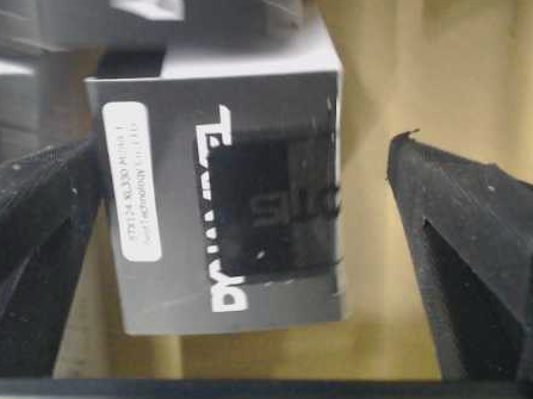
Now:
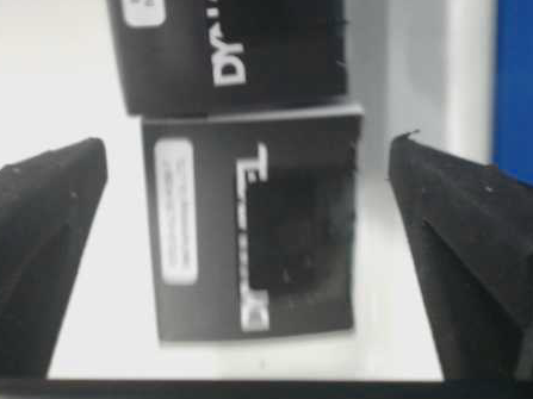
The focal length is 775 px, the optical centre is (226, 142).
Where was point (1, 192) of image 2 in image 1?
on the gripper
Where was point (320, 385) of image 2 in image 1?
on the gripper
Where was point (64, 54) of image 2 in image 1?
out of view
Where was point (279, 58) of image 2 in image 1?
out of view
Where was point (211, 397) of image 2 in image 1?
on the gripper
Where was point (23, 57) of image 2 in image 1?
out of view
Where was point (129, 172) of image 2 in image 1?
out of view
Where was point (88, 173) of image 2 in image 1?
on the gripper
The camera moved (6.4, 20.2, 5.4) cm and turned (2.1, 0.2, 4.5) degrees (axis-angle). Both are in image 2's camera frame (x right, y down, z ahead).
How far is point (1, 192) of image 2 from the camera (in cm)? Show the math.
Same point in image 1: it moves with the camera, so can't triangulate
Depth by eye ≈ 11.2 cm
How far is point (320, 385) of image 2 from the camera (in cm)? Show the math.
Same point in image 1: it moves with the camera, so can't triangulate
Depth by eye ≈ 7.5 cm
